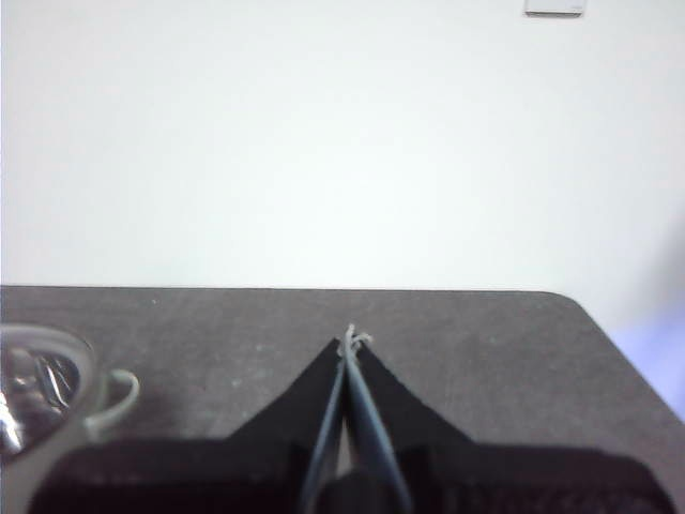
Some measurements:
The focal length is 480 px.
camera to the spot at pixel (504, 256) distance pls
~86.1 cm
Distance from camera: which is greater, the spot at pixel (50, 341) or the spot at pixel (423, 310)?
the spot at pixel (423, 310)
the spot at pixel (188, 282) further than 200 cm from cam
no
